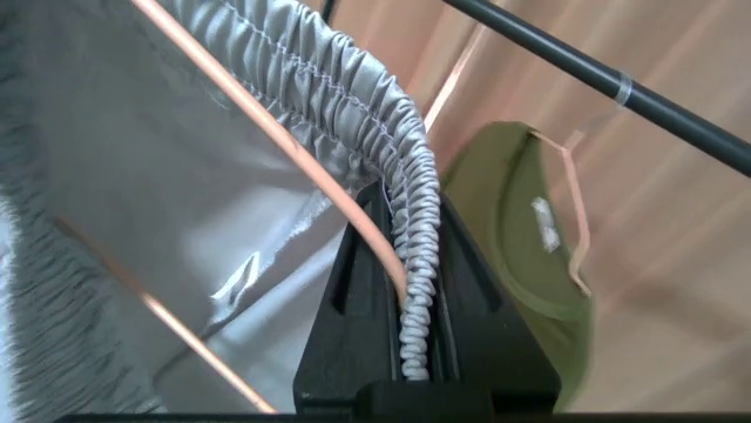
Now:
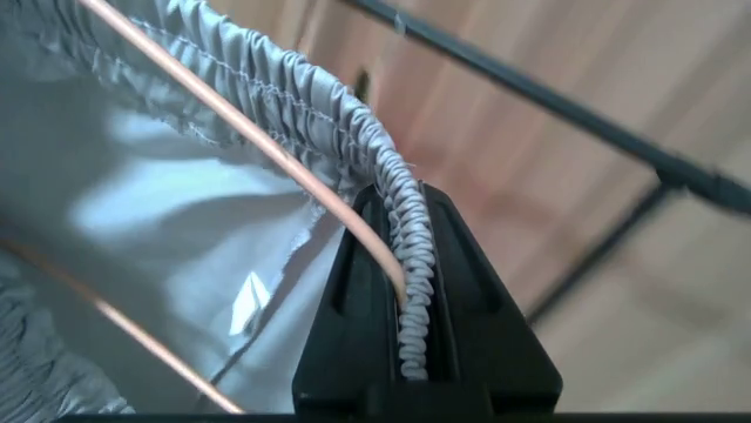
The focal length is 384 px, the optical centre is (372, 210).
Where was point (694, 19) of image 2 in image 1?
out of view
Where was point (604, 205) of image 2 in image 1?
out of view
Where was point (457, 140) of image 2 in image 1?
[615, 222]
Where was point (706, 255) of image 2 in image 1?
out of view
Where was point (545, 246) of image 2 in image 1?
[711, 366]
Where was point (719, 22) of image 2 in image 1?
out of view
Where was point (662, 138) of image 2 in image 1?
out of view
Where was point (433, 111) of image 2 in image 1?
[592, 186]
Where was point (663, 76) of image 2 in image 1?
out of view
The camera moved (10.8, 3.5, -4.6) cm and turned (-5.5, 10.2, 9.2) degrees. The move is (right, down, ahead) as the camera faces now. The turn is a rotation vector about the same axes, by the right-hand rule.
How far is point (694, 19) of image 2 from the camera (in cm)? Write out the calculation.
In image 1: out of view, so can't triangulate
Depth: about 48.7 cm
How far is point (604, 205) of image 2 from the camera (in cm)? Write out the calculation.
In image 1: out of view, so can't triangulate
Depth: about 65.3 cm
